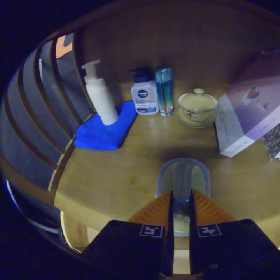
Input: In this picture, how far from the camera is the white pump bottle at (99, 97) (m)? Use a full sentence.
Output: The depth of the white pump bottle at (99, 97) is 0.256 m.
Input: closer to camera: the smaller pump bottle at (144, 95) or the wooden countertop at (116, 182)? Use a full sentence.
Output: Comparing the smaller pump bottle at (144, 95) and the wooden countertop at (116, 182), the smaller distance from the camera belongs to the wooden countertop.
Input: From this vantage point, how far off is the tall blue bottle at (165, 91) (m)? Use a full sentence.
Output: Seen from the camera, the tall blue bottle at (165, 91) lies at a depth of 0.239 m.
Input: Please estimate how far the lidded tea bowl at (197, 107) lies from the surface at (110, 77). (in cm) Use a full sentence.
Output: The lidded tea bowl at (197, 107) and the surface at (110, 77) sit about 23.4 cm from each other.
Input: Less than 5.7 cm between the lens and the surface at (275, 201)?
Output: no
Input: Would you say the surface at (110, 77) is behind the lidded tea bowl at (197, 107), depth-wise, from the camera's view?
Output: yes
